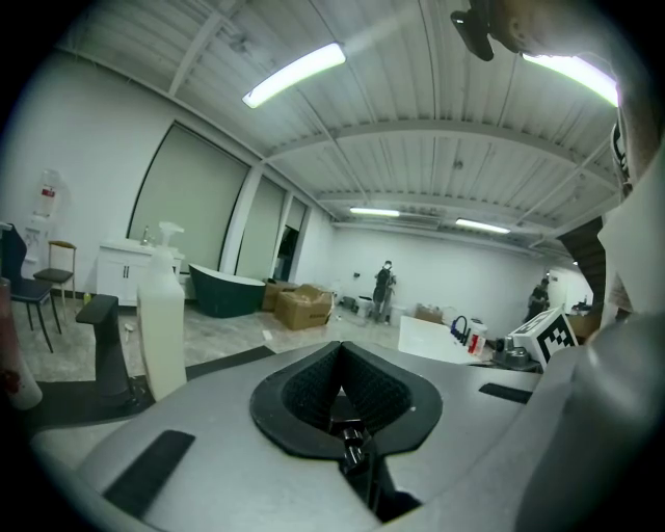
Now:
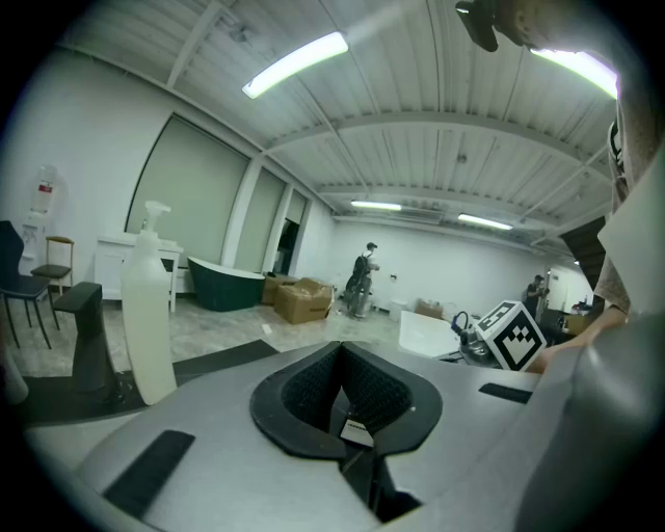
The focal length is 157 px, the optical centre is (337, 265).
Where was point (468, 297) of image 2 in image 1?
[466, 301]
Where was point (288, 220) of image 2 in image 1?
[288, 227]
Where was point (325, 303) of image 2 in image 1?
[325, 310]
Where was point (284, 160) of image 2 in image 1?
[283, 168]
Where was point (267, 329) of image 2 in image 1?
[268, 336]
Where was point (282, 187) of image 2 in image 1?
[282, 194]
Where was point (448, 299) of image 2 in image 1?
[447, 304]
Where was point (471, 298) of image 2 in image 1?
[469, 302]
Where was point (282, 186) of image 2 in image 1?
[282, 193]
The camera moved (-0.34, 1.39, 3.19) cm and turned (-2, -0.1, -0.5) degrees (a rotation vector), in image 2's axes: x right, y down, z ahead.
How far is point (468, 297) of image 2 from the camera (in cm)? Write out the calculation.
Same point in image 1: (466, 301)
Lens distortion: too large to triangulate
Depth ≈ 339.3 cm
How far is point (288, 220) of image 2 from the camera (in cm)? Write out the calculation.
Same point in image 1: (288, 227)
Lens distortion: small
Corrected for the turn = (288, 227) rotated by (2, 0.1, 0.5) degrees = (288, 221)
Shift in y = 221 - 220 = 1 px, too small to triangulate
Depth ≈ 384.6 cm
